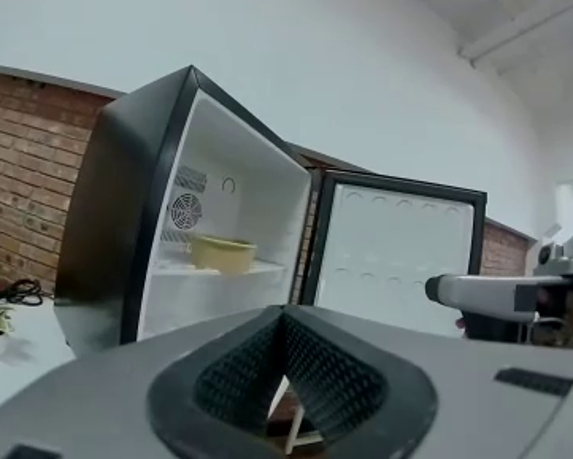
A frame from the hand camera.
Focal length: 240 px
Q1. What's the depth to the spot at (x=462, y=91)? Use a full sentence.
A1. Measured from the camera, the spot at (x=462, y=91) is 145 centimetres away.

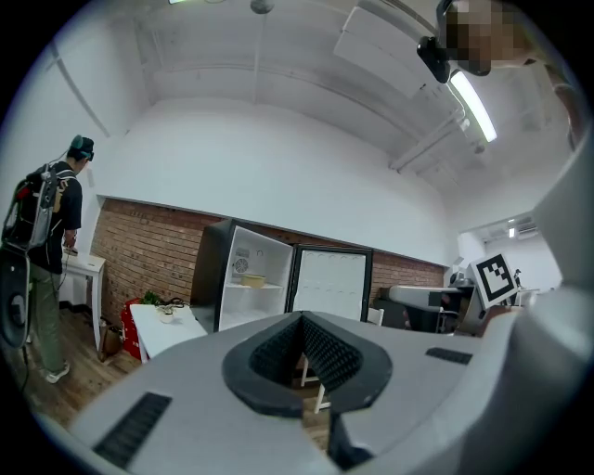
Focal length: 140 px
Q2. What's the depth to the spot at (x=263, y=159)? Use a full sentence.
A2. Measured from the camera, the spot at (x=263, y=159) is 129 centimetres away.

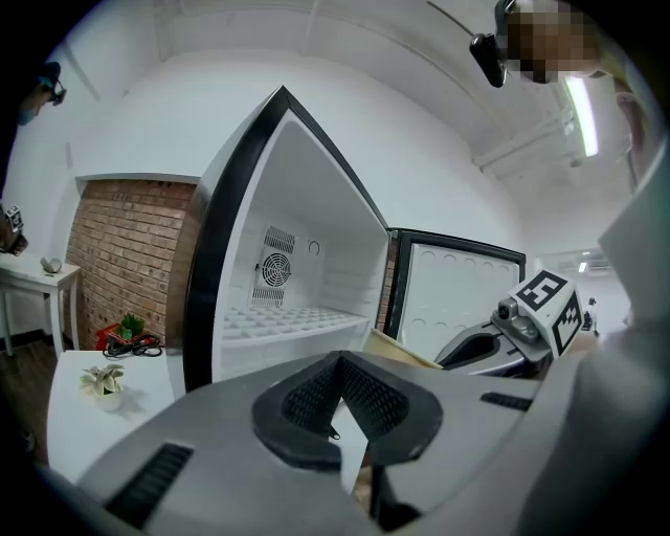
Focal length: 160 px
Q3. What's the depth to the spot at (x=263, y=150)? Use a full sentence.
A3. Measured from the camera, the spot at (x=263, y=150) is 11 centimetres away.

